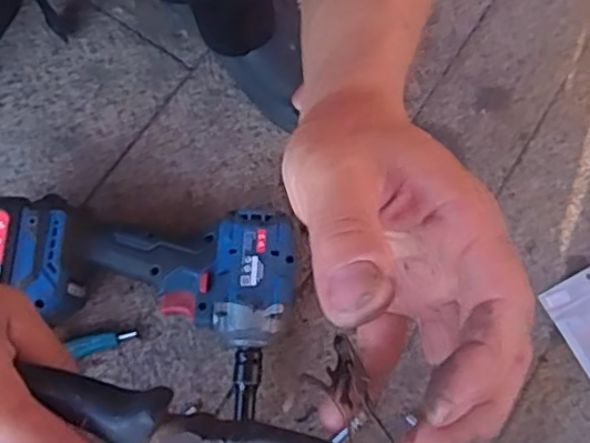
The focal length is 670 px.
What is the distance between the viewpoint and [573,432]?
0.529 meters

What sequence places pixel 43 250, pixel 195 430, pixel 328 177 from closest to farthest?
1. pixel 328 177
2. pixel 195 430
3. pixel 43 250

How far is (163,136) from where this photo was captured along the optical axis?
612 millimetres

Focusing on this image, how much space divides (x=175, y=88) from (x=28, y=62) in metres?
0.140

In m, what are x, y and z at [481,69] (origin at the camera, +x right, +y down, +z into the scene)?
(0.177, -0.144, 0.610)

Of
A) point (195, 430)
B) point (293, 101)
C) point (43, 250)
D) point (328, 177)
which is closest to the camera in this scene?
point (328, 177)

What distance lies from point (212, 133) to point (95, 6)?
178 millimetres

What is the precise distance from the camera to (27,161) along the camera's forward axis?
23.94 inches

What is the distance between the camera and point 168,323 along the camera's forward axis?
56.5 centimetres

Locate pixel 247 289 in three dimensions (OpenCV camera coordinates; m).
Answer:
(-0.035, 0.050, 0.516)

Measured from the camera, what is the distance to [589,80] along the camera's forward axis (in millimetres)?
602

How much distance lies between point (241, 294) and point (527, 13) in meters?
0.387

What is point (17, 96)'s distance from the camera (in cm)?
62.6

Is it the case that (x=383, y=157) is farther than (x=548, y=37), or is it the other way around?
(x=548, y=37)

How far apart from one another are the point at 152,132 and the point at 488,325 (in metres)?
0.465

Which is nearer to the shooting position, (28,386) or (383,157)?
(383,157)

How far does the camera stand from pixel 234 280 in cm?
51.9

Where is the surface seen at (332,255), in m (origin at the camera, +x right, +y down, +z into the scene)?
(0.012, 0.010, 0.202)

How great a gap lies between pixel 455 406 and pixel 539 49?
50.9 cm

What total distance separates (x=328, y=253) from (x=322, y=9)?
149 mm

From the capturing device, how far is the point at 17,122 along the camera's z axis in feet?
2.028

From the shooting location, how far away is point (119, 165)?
60.4 cm

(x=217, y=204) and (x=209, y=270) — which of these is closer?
(x=209, y=270)
